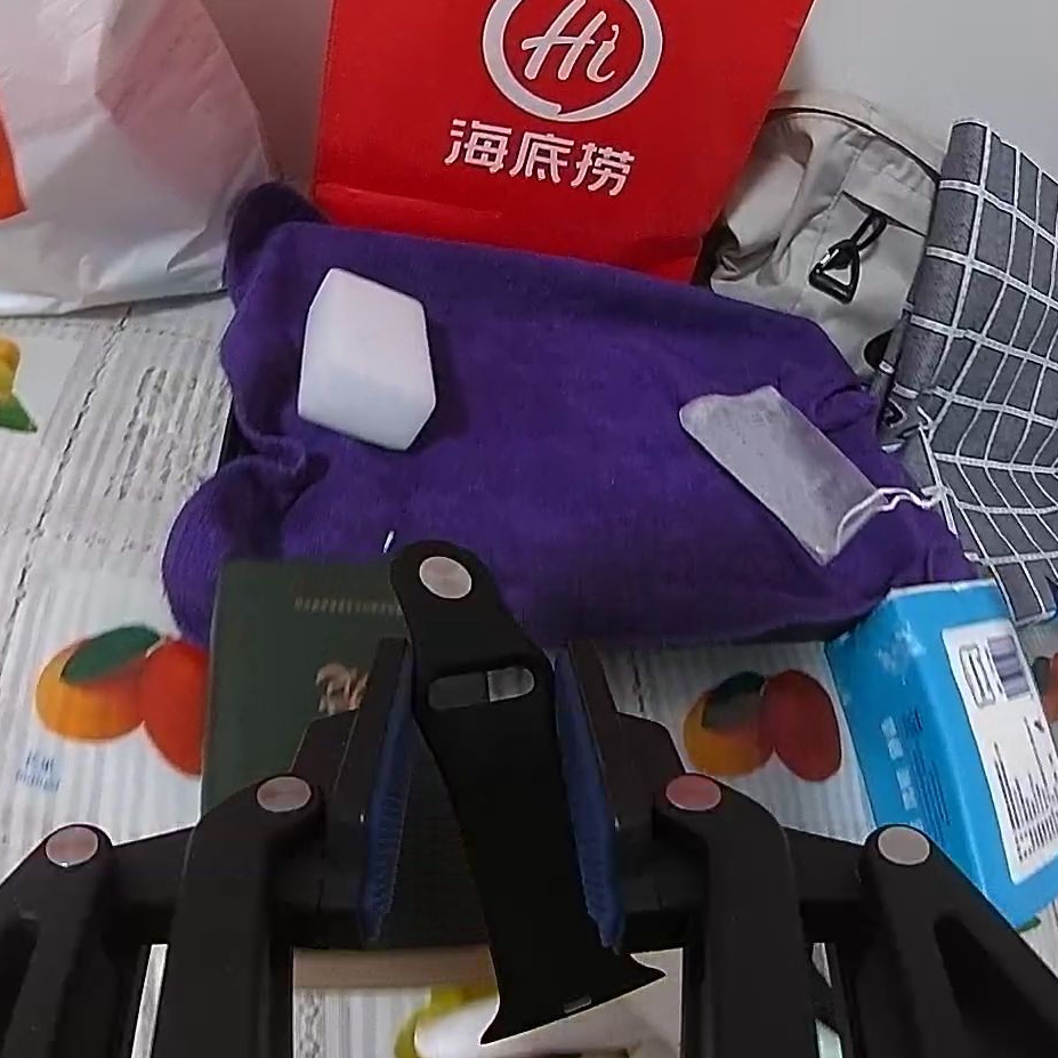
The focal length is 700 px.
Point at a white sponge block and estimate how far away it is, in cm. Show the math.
Location: (368, 372)
Edges: (304, 338), (435, 385)
Span in the image = √((435 - 304)² + (385 - 338)²) = 139 px
Physical span ≈ 5.9 cm
Distance from the camera = focal length × physical span / span in the image = 700 × 5.9 / 139 = 29.7 cm
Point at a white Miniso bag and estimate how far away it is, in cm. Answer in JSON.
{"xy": [6, 33], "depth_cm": 16.9}
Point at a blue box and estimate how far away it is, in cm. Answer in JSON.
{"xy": [964, 741], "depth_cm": 21.7}
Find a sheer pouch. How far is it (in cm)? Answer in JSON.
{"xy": [782, 467], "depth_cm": 34.3}
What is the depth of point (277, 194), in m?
0.332
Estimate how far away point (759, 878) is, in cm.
6.1
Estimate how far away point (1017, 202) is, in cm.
31.3
